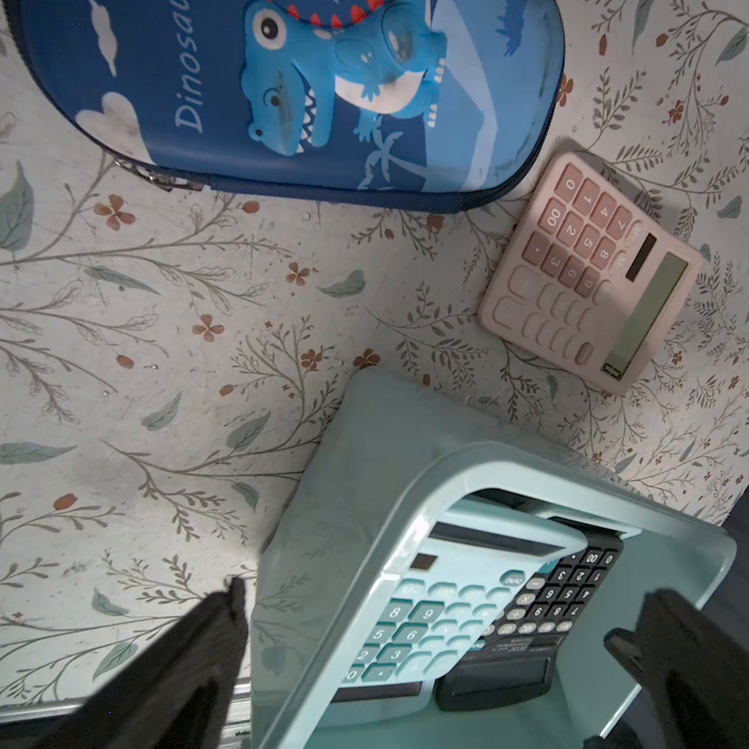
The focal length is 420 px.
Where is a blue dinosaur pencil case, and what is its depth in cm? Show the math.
Position in the image: (389, 102)
Edges: (56, 106), (553, 106)
Apparent size = 553 - 56 = 497 px
True size ~ 21.6 cm
Distance from the camera = focal length * true size / apparent size = 420 * 21.6 / 497 = 18.3 cm
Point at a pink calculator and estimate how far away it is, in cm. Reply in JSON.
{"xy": [593, 279], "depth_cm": 30.2}
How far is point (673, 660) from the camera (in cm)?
8.3
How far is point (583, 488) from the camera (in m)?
0.180
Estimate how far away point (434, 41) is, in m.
0.186
